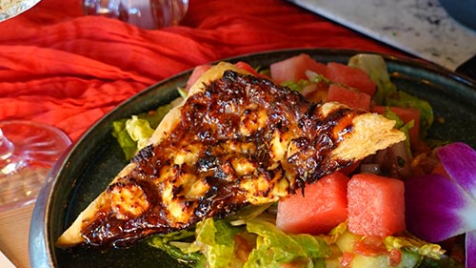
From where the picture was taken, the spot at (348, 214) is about 60.0 cm away.
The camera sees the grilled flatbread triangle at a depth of 61.3 cm.
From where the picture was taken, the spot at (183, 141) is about 61.5 cm away.
